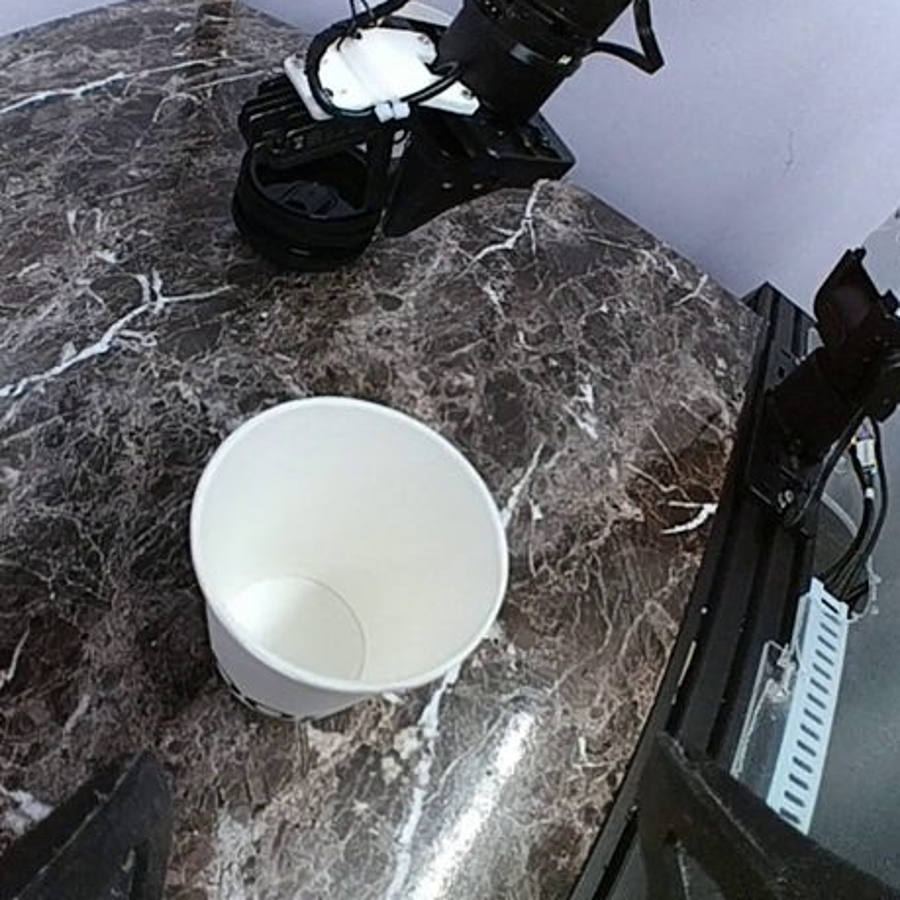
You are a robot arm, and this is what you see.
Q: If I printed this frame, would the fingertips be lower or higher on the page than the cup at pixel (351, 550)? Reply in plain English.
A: The fingertips are lower in the frame.
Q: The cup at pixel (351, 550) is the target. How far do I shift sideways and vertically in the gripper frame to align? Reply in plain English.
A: Move 1.8 cm left and 5.5 cm down.
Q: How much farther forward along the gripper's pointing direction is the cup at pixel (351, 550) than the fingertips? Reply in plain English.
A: 14.9 cm ahead.
